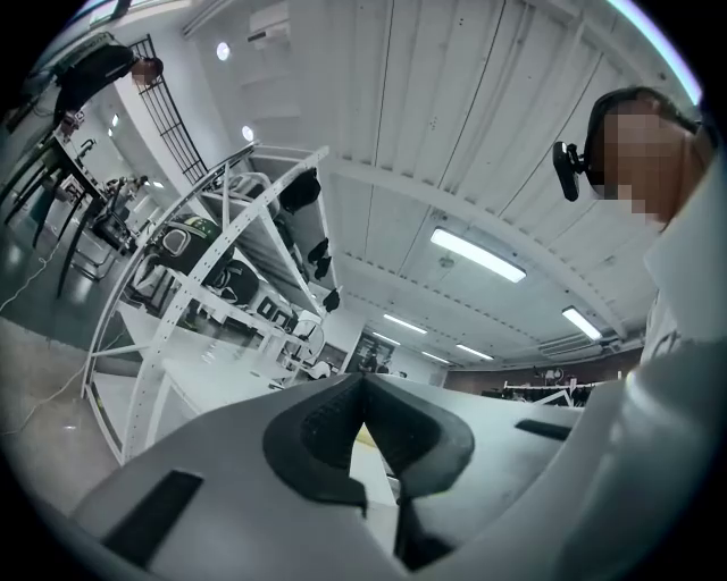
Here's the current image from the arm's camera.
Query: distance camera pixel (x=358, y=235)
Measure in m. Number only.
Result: 2.82
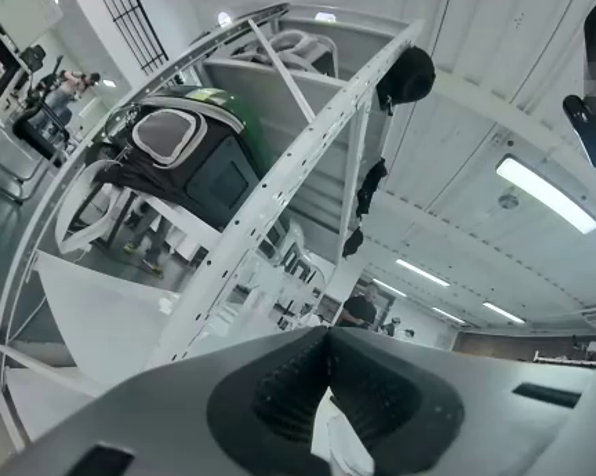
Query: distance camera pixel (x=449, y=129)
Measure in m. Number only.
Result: 1.48
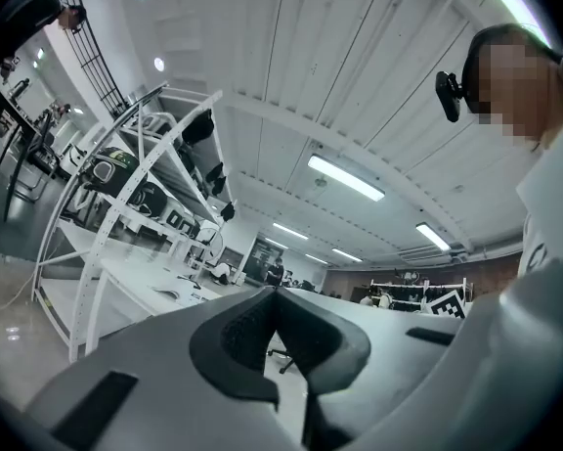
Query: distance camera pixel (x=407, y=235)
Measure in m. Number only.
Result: 3.07
